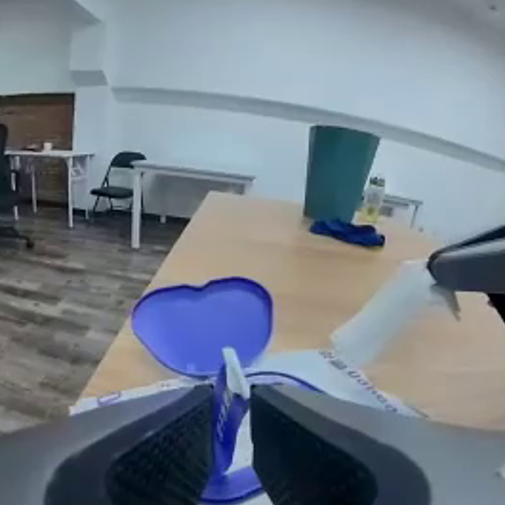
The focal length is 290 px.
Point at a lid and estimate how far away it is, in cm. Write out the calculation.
Position in the image: (187, 326)
Opposite edges: (140, 339), (271, 318)
Size in pixels = sqrt((271 - 140)^2 + (339 - 318)^2) = 133 px
Physical size ≈ 9.7 cm
Depth = focal length * physical size / size in pixels = 290 * 9.7 / 133 = 21.2 cm
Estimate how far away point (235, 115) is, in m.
2.891
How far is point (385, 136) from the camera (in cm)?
286.2
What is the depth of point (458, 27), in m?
2.347
